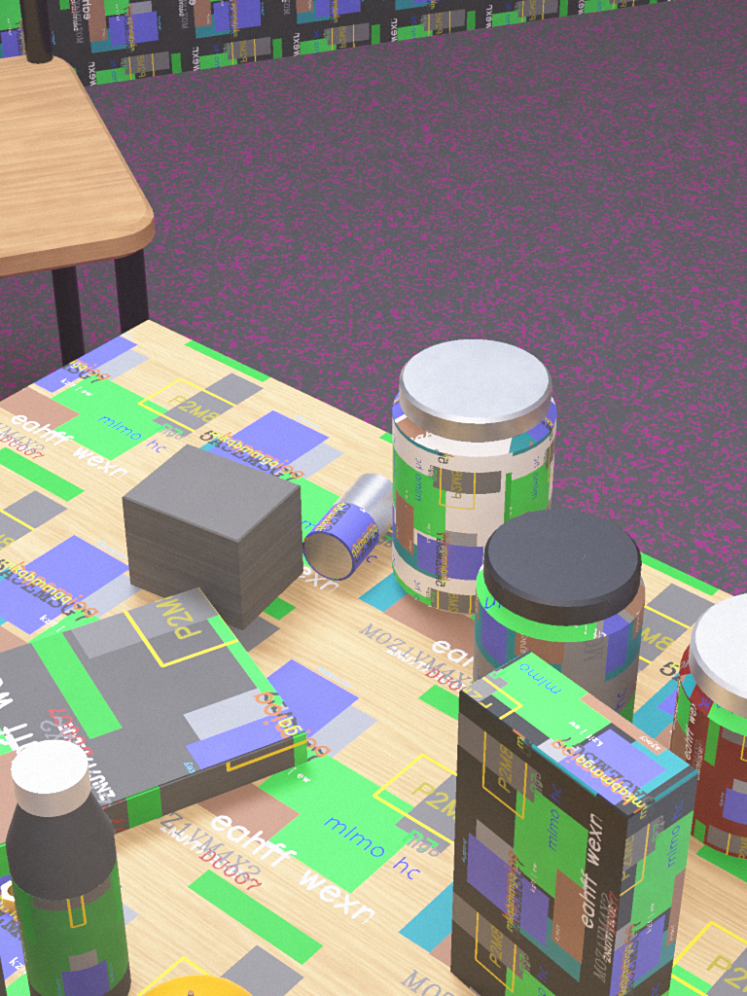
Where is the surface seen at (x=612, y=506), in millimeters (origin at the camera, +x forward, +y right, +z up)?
(2160, 268, -9)

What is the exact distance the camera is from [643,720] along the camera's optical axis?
38.33 inches

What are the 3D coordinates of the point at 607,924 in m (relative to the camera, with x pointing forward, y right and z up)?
(0.729, 0.089, -0.161)

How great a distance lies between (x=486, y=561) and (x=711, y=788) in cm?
14.5

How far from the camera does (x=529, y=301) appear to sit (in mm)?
2525

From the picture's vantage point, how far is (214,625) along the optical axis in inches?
39.49

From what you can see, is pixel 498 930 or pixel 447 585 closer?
pixel 498 930

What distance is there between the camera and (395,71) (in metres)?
3.113

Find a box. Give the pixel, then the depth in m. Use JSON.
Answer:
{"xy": [564, 841], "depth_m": 0.729}

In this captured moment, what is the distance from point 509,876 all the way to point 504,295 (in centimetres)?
181.8

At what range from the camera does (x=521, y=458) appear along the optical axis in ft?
3.217

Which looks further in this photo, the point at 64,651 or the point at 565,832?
the point at 64,651

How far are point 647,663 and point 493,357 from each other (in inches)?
7.07

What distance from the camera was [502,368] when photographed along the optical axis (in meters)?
1.002

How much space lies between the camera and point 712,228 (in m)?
2.684

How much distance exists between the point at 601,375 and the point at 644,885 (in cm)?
169.0

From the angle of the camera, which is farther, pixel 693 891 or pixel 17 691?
pixel 17 691

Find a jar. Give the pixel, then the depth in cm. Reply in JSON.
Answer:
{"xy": [466, 462], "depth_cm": 97.5}

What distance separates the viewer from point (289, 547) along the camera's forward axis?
1.046 m
